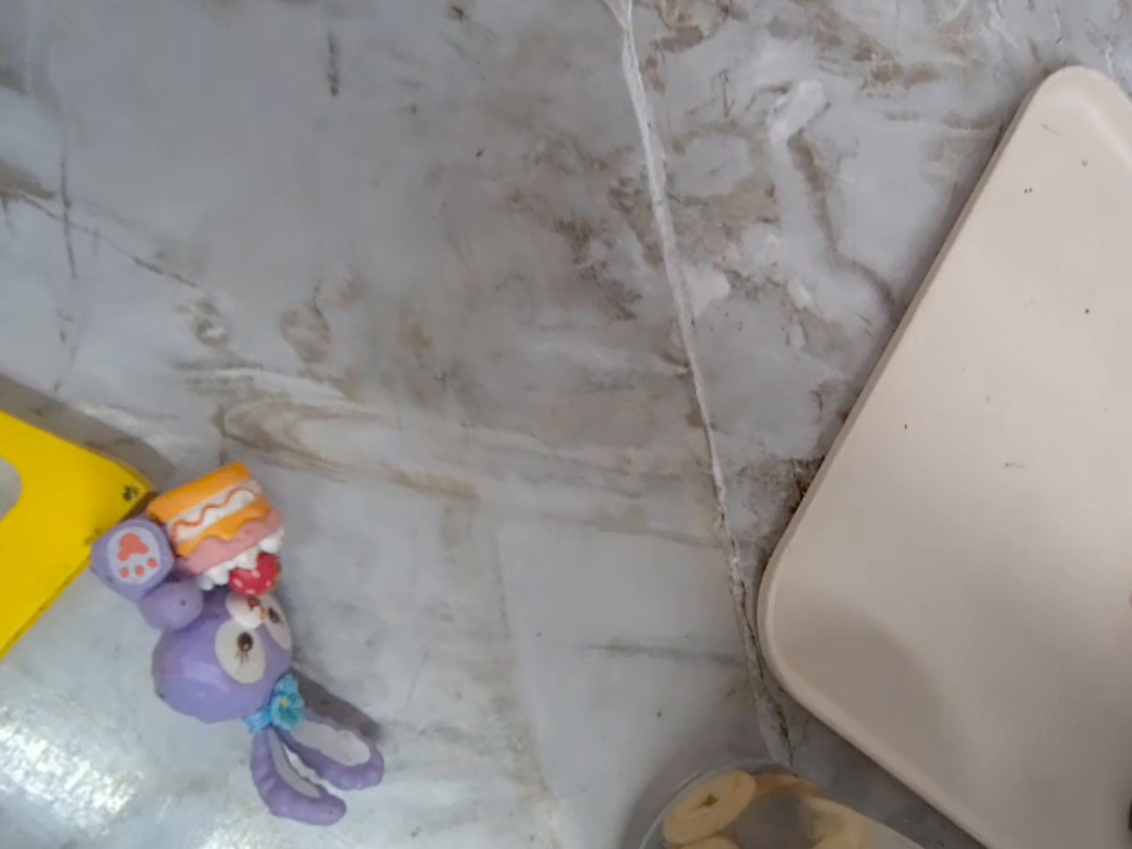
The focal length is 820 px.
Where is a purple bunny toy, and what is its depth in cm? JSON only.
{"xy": [184, 559], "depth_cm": 19.1}
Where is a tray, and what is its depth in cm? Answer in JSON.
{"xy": [1107, 377], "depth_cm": 33.8}
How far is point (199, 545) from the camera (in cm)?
19.0
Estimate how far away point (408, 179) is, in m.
0.243
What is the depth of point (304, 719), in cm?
21.8
